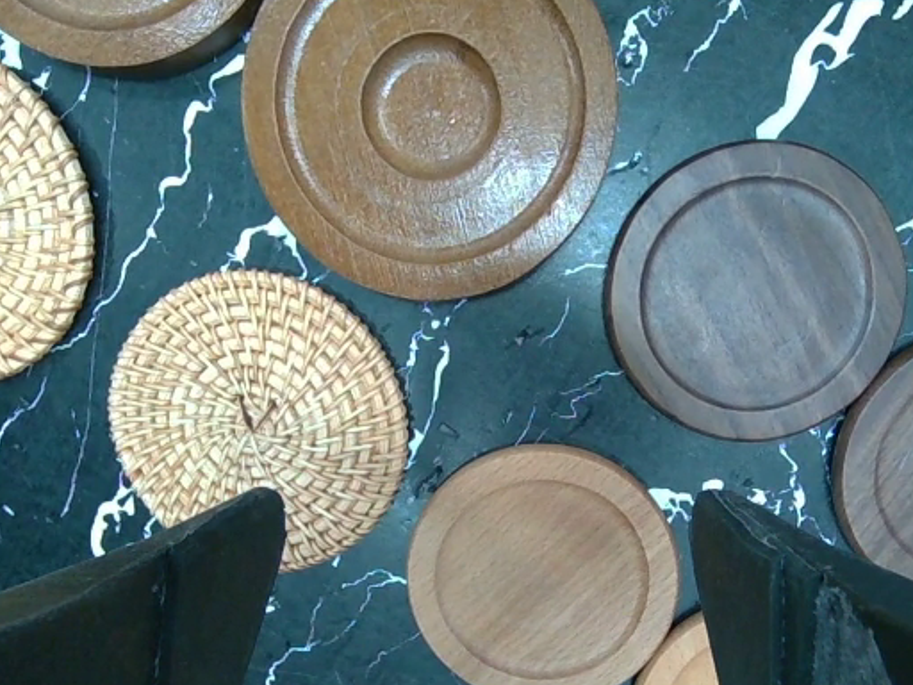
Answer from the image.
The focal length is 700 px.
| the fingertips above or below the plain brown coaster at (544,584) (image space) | above |
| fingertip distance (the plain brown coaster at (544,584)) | 9.0 cm |
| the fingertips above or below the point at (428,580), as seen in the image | above |
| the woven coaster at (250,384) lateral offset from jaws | left 7.8 cm |
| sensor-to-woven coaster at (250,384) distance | 22.3 cm |
